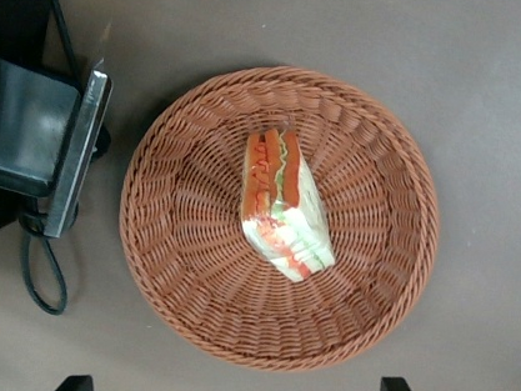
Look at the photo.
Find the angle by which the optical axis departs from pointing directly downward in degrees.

16°

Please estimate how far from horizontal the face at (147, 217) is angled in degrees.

59°

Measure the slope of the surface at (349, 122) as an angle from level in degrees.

62°

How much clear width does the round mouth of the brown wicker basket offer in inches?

10.8 inches

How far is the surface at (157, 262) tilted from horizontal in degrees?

56°

